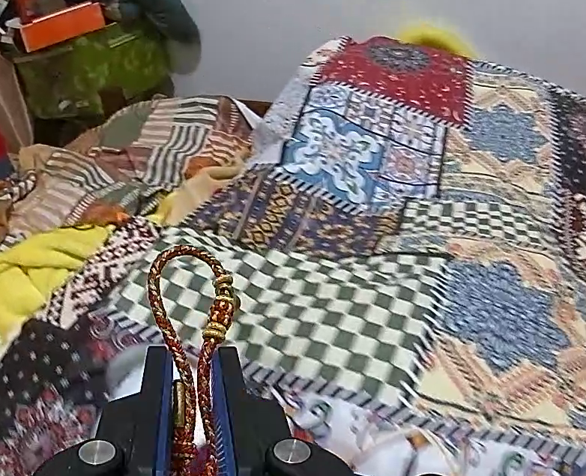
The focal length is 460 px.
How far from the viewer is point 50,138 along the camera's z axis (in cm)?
166.3

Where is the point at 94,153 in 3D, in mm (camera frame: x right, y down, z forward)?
(-475, -210, 1037)

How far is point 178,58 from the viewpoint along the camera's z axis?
68.18 inches

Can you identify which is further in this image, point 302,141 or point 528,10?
point 528,10

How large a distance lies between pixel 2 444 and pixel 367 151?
1.770 ft

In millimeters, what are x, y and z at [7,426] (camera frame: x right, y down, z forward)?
(-219, 153, 294)

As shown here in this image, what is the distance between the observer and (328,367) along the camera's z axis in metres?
0.294

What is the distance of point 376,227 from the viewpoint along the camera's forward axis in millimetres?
531

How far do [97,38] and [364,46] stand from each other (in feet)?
3.383

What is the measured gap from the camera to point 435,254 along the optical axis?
0.426 metres

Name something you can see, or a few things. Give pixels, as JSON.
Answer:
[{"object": "braided red-and-gold bracelet", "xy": [192, 306]}]

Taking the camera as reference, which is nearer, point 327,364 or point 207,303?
point 327,364

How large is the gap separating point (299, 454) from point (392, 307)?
26.5 cm

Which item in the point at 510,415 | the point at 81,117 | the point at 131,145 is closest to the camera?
the point at 510,415

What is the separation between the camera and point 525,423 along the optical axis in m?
0.250

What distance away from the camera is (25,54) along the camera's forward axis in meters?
1.368

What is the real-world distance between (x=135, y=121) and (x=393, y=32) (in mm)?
858

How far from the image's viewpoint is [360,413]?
0.268m
